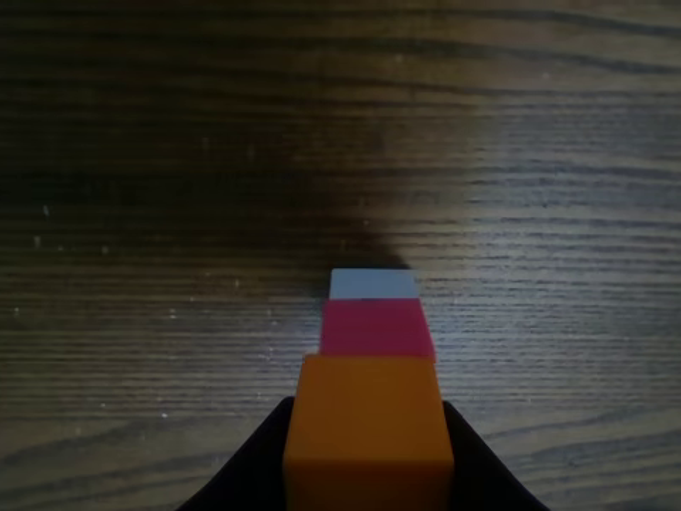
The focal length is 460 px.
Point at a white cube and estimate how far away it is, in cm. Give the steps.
Pixel: (373, 284)
Edges: (331, 283), (416, 283)
Size in pixels = 416 − 331 = 85 px
Real size ≈ 2.5 cm
Depth = focal length × real size ÷ size in pixels = 460 × 2.5 ÷ 85 = 13.5 cm
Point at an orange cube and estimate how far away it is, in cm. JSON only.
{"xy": [369, 425], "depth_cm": 7.5}
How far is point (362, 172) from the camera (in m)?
0.137
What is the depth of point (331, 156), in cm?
13.6
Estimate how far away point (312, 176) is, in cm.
13.7
